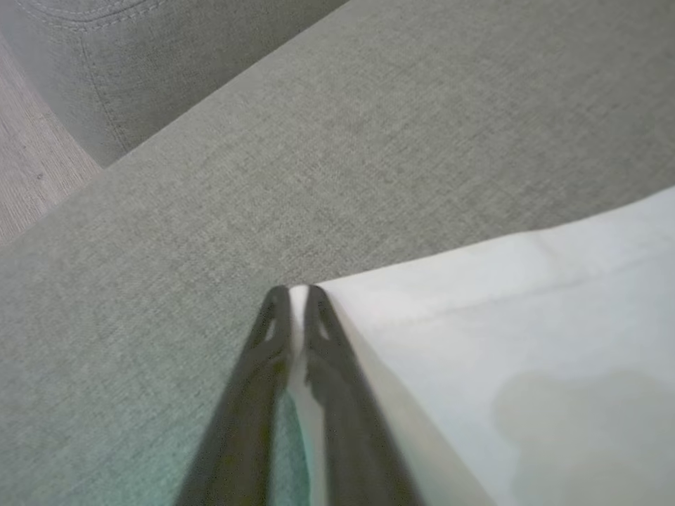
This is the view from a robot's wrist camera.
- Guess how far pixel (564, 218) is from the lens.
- approximately 4.3 inches
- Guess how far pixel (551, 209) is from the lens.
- approximately 4.3 inches
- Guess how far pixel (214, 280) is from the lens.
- approximately 4.2 inches
